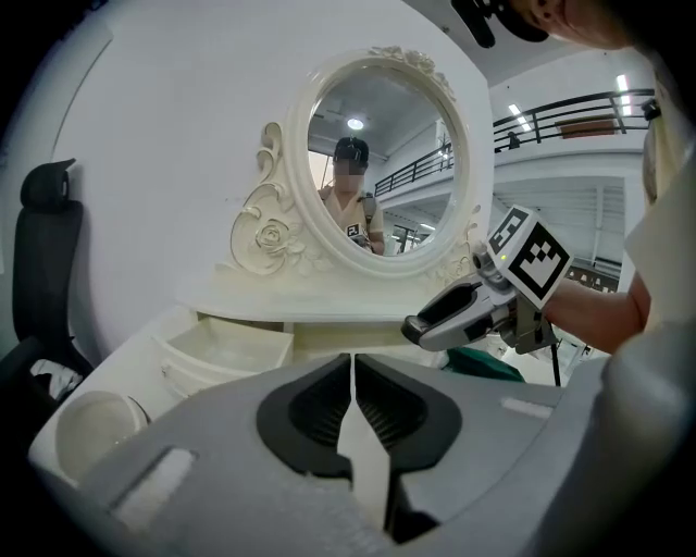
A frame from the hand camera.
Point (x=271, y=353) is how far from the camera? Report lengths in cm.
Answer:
21.6 cm
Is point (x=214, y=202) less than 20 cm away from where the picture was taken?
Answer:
No
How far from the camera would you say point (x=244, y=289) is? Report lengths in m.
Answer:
0.273 m
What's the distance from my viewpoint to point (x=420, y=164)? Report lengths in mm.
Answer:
3782 mm
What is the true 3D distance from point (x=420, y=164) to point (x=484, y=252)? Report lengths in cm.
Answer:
498.8 cm
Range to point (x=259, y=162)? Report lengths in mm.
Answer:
286 mm
